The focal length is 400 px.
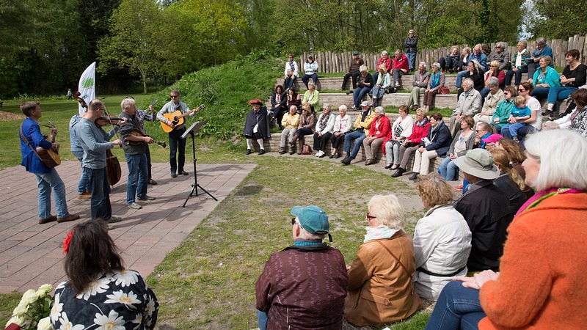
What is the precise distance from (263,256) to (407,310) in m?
2.07

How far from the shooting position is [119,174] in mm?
7668

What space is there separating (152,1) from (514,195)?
132 ft

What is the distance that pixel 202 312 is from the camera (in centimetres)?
376

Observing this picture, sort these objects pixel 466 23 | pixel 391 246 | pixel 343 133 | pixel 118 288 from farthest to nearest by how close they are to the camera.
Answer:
pixel 466 23
pixel 343 133
pixel 391 246
pixel 118 288

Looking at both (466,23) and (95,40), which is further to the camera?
(95,40)

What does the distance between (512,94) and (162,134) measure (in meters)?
9.53

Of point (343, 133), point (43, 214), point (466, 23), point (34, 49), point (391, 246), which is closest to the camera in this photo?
point (391, 246)

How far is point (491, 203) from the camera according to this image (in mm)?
3492

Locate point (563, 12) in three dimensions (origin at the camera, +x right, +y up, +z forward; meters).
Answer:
(11.70, 6.61, 17.48)

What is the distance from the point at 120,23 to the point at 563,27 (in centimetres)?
3292

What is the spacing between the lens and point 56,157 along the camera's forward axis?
5.96m

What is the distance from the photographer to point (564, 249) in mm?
1534

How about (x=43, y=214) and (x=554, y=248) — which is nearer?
(x=554, y=248)

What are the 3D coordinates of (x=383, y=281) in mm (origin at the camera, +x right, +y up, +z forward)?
(696, -906, 3119)

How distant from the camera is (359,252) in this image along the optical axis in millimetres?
3182

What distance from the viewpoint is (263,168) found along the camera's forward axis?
30.6ft

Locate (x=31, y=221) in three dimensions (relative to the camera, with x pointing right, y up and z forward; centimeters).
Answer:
(-403, -86, 619)

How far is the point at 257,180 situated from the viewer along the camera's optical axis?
8.25m

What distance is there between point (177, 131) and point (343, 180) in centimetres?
369

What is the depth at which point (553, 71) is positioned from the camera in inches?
346

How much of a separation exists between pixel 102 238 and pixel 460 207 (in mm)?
2891

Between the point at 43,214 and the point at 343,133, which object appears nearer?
the point at 43,214
